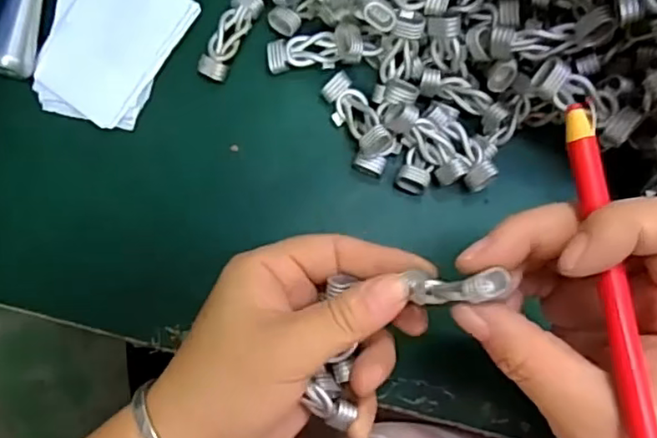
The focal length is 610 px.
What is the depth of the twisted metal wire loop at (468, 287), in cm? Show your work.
Edge pixels: (408, 294), (515, 284)
Actual size ≈ 3.9 cm
Size in the image = √((515 - 408)² + (294 - 284)²) = 107 px
Depth = focal length × actual size / size in the image = 610 × 3.9 / 107 = 22.2 cm
